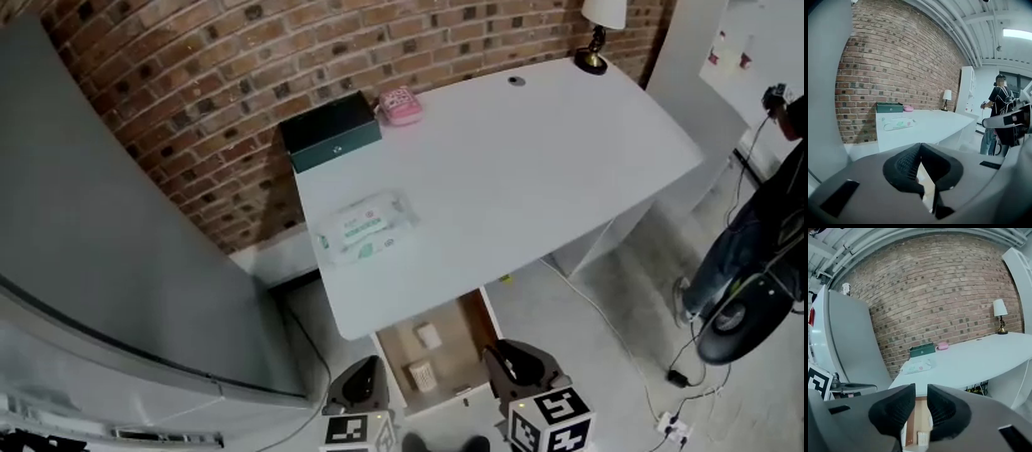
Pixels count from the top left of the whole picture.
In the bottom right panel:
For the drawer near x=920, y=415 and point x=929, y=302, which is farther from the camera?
Point x=929, y=302 sits farther back.
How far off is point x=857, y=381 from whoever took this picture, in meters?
Roughly 0.468 meters from the viewpoint.
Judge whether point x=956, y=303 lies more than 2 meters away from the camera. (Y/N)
N.
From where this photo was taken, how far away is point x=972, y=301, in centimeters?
Estimated at 74.6 centimeters.
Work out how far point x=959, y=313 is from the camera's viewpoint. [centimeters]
About 78.9 centimeters.
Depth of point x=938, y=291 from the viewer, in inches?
Somewhere near 30.7 inches.
